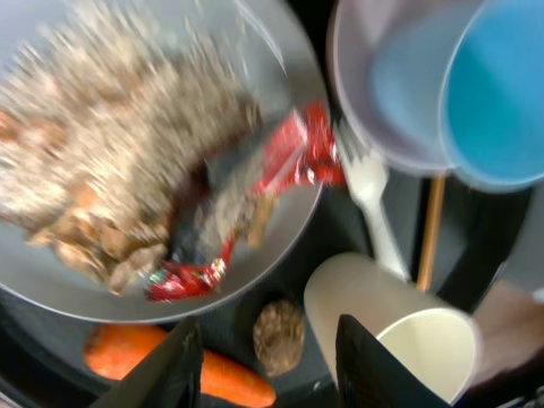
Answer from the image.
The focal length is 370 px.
**Could you check if the carrot at 120,343 is to the left or right of the light blue cup at 501,74 in this image?**
left

**Hey, in this wrist-cam shot, is the carrot at 120,343 down or up from the light blue cup at 501,74?**
down

